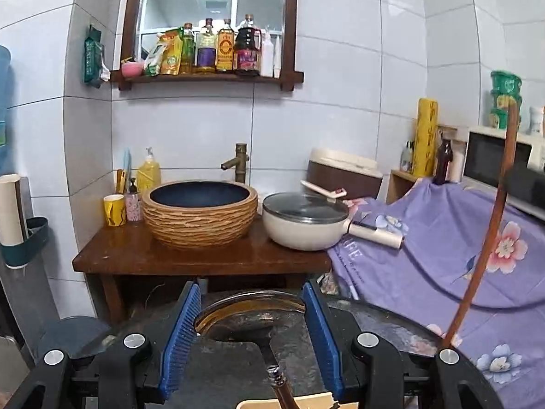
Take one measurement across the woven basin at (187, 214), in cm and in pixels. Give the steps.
Physical size ≈ 34.5 cm
Edges: (143, 214), (255, 214)
Apparent size = 255 - 143 = 112 px
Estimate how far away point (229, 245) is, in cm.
88.1
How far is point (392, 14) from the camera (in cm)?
100.1
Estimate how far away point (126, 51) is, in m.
0.924
